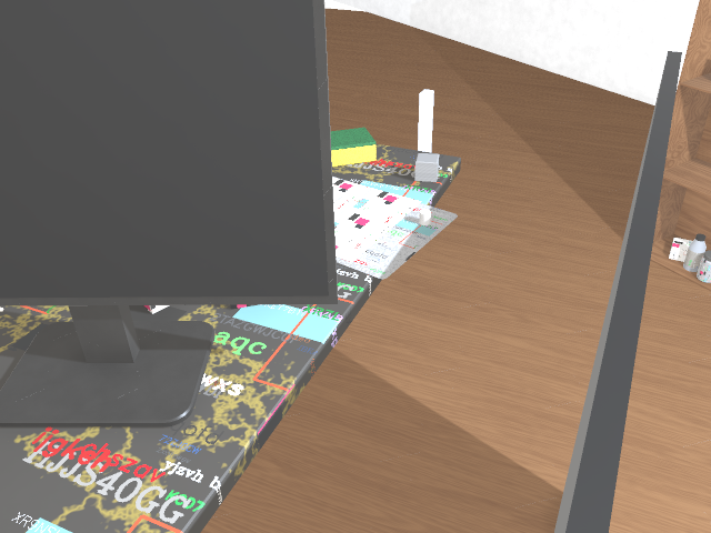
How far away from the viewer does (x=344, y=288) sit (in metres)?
0.901

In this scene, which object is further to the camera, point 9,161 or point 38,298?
point 38,298

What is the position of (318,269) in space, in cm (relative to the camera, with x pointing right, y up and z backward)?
(-3.8, -0.3, -68.0)

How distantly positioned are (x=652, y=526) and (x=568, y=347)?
62.7 centimetres

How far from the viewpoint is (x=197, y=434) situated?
0.691m

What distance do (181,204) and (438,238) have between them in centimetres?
200.9

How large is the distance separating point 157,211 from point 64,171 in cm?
9.0

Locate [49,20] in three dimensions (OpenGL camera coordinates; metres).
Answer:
(-0.251, 0.202, -0.547)

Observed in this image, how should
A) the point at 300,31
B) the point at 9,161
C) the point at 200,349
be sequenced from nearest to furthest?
the point at 300,31
the point at 9,161
the point at 200,349

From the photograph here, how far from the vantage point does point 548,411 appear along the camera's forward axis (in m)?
1.827

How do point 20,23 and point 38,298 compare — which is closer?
point 20,23

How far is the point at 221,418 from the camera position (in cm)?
70.9

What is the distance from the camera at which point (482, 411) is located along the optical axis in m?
1.832

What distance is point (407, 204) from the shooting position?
3.574 feet

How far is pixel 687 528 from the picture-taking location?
4.990 feet

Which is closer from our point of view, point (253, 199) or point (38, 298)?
point (253, 199)

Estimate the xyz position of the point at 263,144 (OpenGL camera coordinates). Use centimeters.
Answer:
(-8.3, 11.0, -60.5)

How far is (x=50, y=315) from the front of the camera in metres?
0.864

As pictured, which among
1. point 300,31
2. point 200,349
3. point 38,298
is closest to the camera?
point 300,31

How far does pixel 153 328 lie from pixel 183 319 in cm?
4.3

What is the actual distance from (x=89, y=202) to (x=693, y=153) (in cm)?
228.4

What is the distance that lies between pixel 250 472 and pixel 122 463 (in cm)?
106.6

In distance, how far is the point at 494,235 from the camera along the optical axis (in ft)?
8.510
